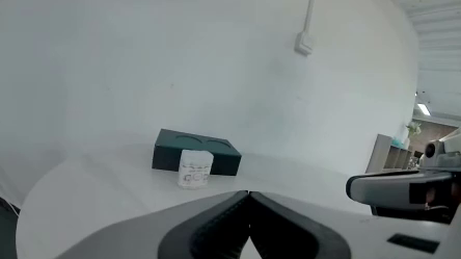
**gripper aperture needed for the tub located at [194, 169]? Report lengths in centimeters.**
6.9 cm.

**What's the z-distance of the tub located at [194, 169] from the camera? Report lengths in centimeters.**
32.0 cm.

